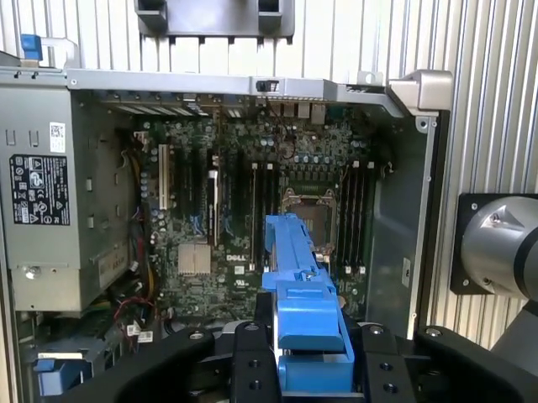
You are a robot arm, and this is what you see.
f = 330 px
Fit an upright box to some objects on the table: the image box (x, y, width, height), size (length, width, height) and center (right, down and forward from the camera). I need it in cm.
black plastic part: [206, 149, 15, 97]; [11.8, 2.2, 7.1]; [-6.8, -0.9, 42.2] cm

